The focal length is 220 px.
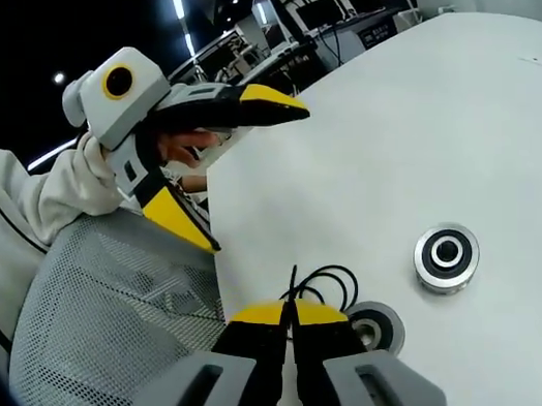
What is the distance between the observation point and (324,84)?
46.2cm

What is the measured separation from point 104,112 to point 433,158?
276 mm

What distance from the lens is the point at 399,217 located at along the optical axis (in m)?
0.144

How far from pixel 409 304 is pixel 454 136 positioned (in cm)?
16.1

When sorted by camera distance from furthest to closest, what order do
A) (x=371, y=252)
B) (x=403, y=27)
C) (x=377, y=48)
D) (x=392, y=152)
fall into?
(x=403, y=27)
(x=377, y=48)
(x=392, y=152)
(x=371, y=252)

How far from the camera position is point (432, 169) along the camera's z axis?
14.6 centimetres

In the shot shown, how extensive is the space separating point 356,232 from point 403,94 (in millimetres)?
227

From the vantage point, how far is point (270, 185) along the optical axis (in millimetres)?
291

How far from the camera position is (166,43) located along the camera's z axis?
3176mm

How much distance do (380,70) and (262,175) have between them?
1.044 ft

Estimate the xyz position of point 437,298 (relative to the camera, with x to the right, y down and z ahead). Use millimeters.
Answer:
(96, 57, 91)

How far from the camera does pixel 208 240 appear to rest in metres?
0.102

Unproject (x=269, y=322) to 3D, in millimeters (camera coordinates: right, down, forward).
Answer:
(-1, 49, 79)

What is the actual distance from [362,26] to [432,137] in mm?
2052

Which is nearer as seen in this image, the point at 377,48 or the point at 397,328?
the point at 397,328

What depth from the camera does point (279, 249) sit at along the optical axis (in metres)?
0.203

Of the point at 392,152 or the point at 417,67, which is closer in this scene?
the point at 392,152

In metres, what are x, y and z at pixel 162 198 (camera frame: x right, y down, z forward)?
(-0.060, -0.002, 0.110)

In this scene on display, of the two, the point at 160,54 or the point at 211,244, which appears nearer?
the point at 211,244

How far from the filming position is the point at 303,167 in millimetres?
269

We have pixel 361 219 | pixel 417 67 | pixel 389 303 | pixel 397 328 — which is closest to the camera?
pixel 397 328

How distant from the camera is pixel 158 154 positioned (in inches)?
7.49

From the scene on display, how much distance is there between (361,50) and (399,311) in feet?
7.161
